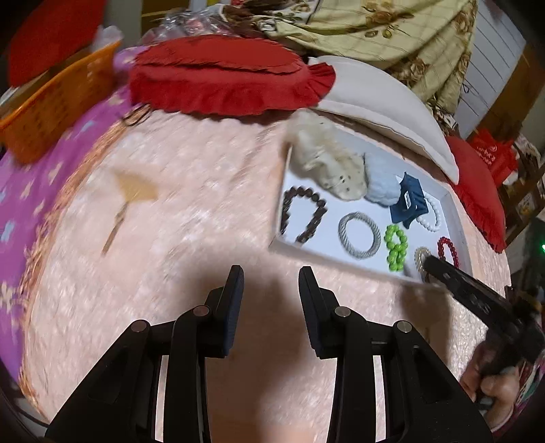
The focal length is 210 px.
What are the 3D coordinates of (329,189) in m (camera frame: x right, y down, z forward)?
(0.073, -0.040, 0.245)

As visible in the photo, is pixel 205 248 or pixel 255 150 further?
pixel 255 150

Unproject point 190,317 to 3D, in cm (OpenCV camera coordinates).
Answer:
(-3.0, 3.6, 7.1)

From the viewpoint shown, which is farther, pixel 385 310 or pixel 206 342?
pixel 385 310

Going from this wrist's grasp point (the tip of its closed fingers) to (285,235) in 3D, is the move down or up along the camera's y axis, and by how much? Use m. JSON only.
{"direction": "up", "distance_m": 0.022}

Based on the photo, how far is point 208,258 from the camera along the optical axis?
178mm

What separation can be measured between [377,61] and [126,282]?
90.7 cm

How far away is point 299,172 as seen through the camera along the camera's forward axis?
0.838 feet

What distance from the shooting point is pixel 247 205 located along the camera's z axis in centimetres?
21.2

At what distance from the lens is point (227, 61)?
0.776 ft

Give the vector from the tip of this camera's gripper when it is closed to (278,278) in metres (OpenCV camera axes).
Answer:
(0.008, 0.015, 0.053)

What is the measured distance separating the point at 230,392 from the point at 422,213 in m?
0.29

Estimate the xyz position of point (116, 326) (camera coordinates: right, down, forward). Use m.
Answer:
(-0.129, 0.088, 0.126)

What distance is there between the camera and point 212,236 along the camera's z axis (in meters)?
0.19

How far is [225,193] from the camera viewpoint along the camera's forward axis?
8.46 inches

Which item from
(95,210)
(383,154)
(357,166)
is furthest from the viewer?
(383,154)

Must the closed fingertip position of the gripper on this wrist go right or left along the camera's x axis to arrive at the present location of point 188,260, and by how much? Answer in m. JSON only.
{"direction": "left", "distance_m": 0.071}

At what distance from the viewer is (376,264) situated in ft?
0.70

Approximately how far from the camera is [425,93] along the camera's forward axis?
2.029 feet

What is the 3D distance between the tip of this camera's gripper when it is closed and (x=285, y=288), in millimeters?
57

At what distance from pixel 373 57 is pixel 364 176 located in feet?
2.14

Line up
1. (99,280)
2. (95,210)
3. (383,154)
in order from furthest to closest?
(383,154) → (95,210) → (99,280)

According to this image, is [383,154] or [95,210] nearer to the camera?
[95,210]

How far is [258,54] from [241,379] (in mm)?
435

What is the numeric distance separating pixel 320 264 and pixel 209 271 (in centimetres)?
10.2

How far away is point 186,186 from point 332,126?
0.20 meters

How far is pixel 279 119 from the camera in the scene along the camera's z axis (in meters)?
0.30
